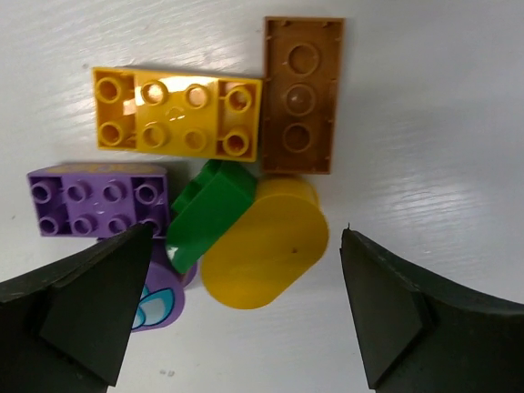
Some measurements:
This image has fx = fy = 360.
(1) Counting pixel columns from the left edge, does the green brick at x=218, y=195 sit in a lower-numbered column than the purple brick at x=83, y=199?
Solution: no
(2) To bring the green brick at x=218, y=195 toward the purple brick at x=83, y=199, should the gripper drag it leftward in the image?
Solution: yes
